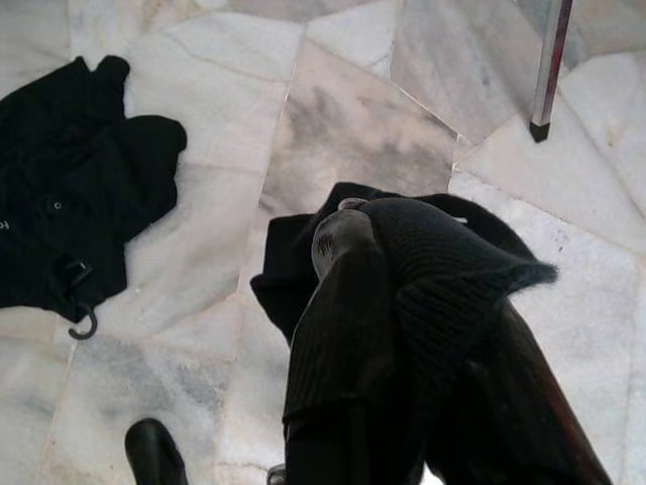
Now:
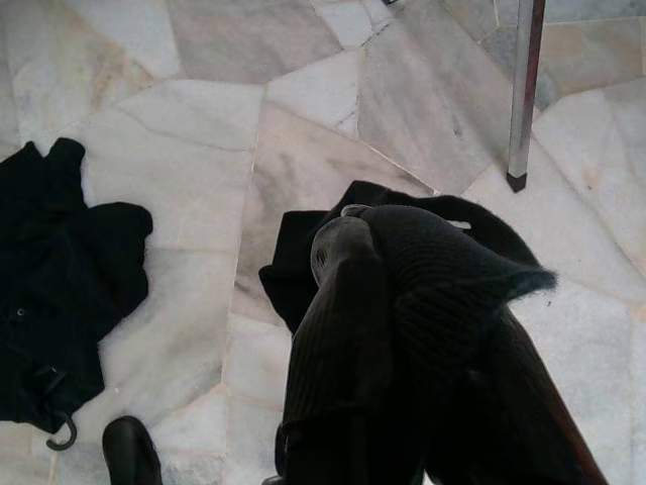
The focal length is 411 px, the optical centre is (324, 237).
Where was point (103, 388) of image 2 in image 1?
[125, 287]
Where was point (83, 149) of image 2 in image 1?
[128, 67]
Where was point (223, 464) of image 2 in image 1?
[231, 368]
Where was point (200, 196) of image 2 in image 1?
[233, 120]
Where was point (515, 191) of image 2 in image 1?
[536, 141]
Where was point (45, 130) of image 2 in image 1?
[95, 48]
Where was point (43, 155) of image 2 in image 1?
[91, 69]
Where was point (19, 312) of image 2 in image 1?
[56, 206]
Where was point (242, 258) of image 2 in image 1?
[269, 179]
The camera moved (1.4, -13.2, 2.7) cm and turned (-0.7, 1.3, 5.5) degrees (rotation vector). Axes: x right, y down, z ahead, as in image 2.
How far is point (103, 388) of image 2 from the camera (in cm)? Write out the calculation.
In image 1: (125, 287)
Lens distortion: small
Corrected for the turn = (125, 287) rotated by (0.7, -1.3, -5.5) degrees = (119, 302)
Shift in y = 302 − 388 = -86 px
Pixels from centre = 302 − 237 = 65 px
Depth = (focal length × move down − pixels from centre × move ahead) ÷ shift = (411 × (-13.2) − 65 × 2.7) ÷ (-86) = (-5425.2 − 175.5) ÷ (-86) = -5600.7 ÷ (-86) = 65.1 cm
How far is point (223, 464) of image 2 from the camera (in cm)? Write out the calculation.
In image 1: (231, 368)
Lens distortion: small
Corrected for the turn = (231, 368) rotated by (0.7, -1.3, -5.5) degrees = (234, 372)
Shift in y = 372 − 464 = -92 px
Pixels from centre = 372 − 237 = 135 px
Depth = (focal length × move down − pixels from centre × move ahead) ÷ shift = (411 × (-13.2) − 135 × 2.7) ÷ (-92) = (-5425.2 − 364.5) ÷ (-92) = -5789.7 ÷ (-92) = 62.9 cm
